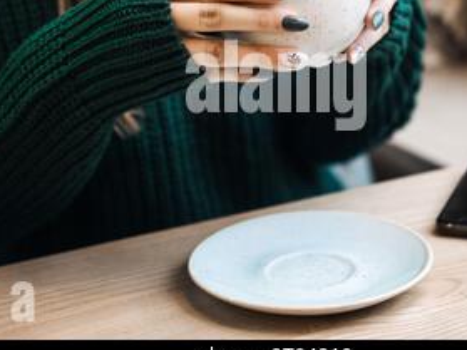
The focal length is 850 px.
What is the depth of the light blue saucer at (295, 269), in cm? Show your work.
Edge pixels: (187, 262), (431, 262)
Physical size ≈ 18.0 cm
Apparent size = 431 - 187 = 244 px
Distance from the camera = focal length · physical size / apparent size = 850 · 18.0 / 244 = 62.7 cm
